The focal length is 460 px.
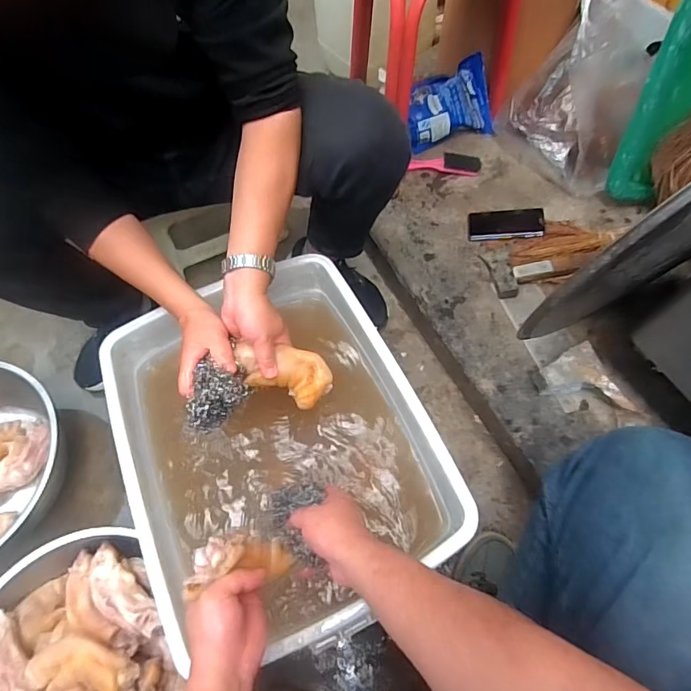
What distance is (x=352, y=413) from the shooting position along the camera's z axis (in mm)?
731

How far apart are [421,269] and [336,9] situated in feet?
2.401

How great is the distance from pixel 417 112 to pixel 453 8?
0.821ft

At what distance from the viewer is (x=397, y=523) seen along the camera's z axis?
65.3 cm

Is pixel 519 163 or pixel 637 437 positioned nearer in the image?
pixel 637 437

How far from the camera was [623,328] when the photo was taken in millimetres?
853

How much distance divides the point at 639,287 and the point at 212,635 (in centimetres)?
84.1

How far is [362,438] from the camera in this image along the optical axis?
716mm

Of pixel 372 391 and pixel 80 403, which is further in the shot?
pixel 80 403

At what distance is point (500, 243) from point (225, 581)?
837mm

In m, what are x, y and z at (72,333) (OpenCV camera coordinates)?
(-0.619, -0.027, 1.045)

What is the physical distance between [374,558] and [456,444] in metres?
0.479

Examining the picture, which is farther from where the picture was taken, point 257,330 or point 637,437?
point 257,330

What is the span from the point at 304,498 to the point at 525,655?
29.7 cm

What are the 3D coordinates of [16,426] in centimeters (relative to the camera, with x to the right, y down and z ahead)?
(-65.5, 16.1, 91.6)

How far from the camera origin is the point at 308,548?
0.503 metres

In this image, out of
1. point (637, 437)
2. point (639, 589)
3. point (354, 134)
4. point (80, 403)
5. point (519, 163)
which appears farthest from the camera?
point (519, 163)

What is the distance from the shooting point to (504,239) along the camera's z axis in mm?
998

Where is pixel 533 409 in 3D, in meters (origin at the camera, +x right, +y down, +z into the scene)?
(0.342, 0.116, 0.837)

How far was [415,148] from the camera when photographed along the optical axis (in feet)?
3.726

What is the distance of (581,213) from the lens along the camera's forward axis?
3.405ft

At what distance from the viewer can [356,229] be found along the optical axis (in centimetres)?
84.7

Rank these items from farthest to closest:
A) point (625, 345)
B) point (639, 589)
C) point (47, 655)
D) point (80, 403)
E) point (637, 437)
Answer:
point (80, 403)
point (625, 345)
point (47, 655)
point (637, 437)
point (639, 589)
